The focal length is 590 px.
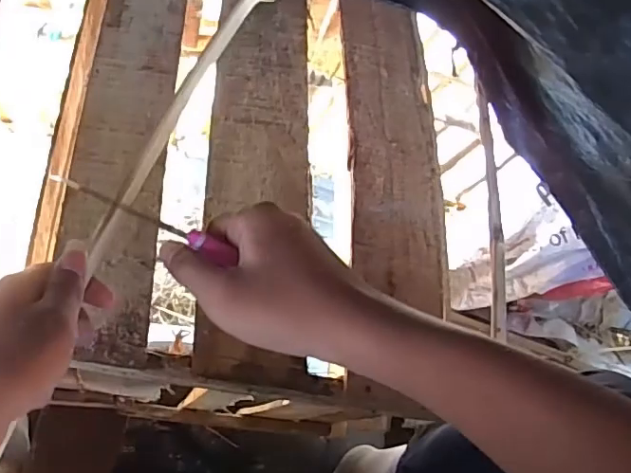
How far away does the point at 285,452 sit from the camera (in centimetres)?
76.7

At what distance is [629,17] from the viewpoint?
0.399 metres

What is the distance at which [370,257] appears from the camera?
0.471 m

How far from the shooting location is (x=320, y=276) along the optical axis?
302 mm

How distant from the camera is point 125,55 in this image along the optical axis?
488 mm

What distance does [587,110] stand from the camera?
0.593m

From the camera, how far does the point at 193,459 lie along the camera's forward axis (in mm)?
722

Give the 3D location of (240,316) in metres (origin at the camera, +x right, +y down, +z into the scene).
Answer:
(-0.038, 0.041, 0.293)

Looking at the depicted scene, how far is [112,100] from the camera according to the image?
1.536 feet

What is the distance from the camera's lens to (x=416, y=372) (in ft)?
0.936
